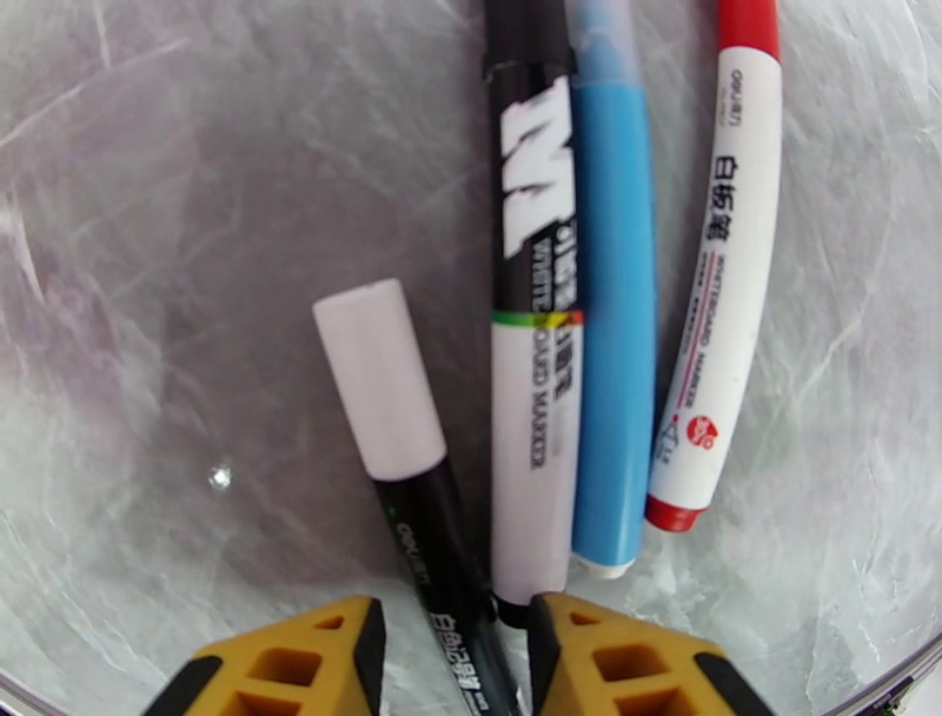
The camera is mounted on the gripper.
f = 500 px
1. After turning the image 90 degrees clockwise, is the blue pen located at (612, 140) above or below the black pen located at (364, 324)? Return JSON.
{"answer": "below"}
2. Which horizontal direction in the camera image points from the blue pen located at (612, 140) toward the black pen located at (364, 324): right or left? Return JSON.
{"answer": "left"}
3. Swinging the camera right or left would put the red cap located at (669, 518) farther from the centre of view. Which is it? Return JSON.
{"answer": "left"}
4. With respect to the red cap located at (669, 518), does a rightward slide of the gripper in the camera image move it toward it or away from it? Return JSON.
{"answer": "toward it"}
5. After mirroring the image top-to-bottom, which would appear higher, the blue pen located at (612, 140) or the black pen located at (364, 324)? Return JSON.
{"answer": "the black pen"}
